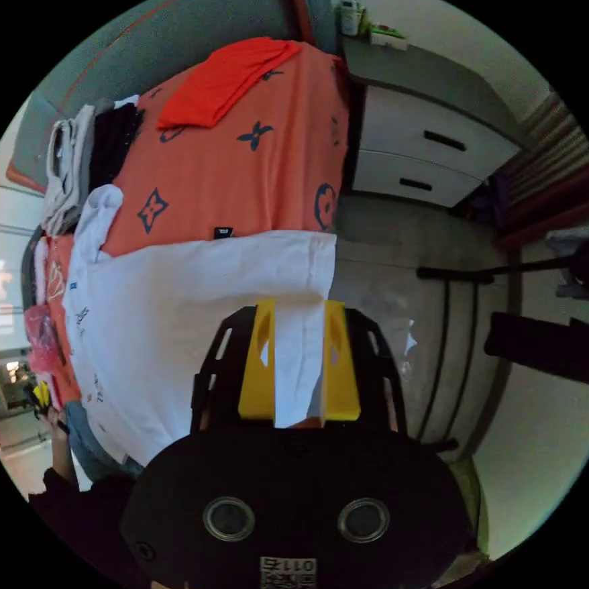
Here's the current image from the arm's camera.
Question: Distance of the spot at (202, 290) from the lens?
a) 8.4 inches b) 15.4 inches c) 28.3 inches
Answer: a) 8.4 inches

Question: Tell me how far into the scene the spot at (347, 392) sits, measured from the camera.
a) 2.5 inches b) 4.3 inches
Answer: a) 2.5 inches

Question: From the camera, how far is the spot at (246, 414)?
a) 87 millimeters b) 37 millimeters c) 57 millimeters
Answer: c) 57 millimeters

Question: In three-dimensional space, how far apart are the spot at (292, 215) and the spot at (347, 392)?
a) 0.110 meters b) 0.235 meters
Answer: b) 0.235 meters

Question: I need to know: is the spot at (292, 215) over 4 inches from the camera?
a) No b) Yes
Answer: b) Yes

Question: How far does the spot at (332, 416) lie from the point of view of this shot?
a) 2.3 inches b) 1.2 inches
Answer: a) 2.3 inches

